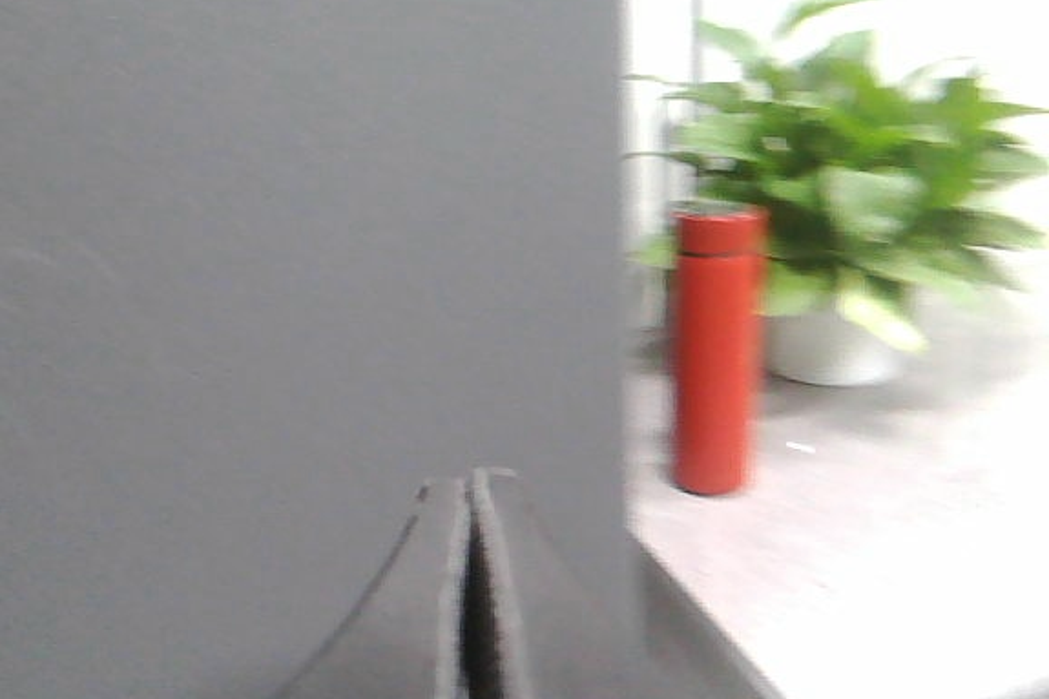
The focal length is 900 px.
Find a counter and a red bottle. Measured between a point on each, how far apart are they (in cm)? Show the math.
Counter: at (865, 564), depth ~ 64.8 cm
Red bottle: at (717, 347), depth ~ 71.0 cm
Gap in the image plane ~ 17.4 cm
Depth gap = 71.0 - 64.8 = 6.2 cm
Total distance = sqrt(gap in the image plane**2 + depth gap**2) = sqrt(17.4**2 + 6.2**2) = 18.5 cm
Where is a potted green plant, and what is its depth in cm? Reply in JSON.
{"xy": [849, 216], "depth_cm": 80.0}
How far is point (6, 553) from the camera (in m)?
0.343
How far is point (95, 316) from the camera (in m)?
0.332
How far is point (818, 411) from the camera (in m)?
0.897
